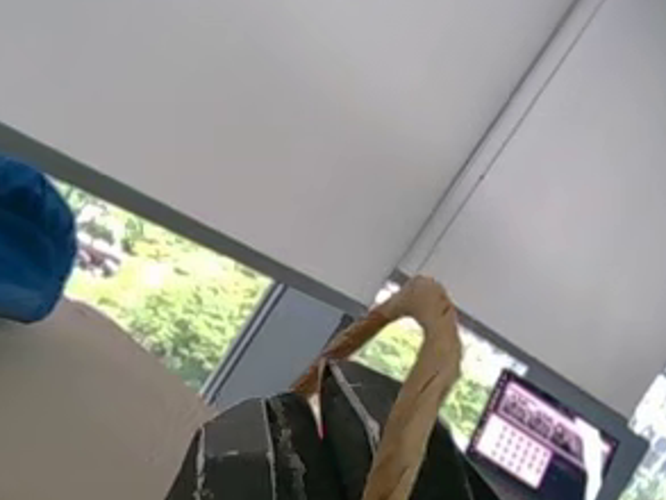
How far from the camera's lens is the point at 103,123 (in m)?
0.927

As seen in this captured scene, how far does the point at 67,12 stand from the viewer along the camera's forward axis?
843 mm

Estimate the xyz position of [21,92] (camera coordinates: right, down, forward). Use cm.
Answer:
(-29.2, -14.9, 84.0)

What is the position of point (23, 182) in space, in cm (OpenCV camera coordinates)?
(-23.1, -5.1, 66.4)

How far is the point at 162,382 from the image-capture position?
0.808 meters

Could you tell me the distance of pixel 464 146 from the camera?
56.92 inches

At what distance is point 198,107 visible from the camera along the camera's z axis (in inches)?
39.79

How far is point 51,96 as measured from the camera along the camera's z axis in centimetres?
86.8

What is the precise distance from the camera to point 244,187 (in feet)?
3.669

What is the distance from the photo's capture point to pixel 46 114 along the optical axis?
0.871 metres

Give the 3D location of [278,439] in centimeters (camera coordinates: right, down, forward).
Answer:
(-0.5, 1.6, 7.5)

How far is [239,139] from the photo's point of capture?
3.529 ft
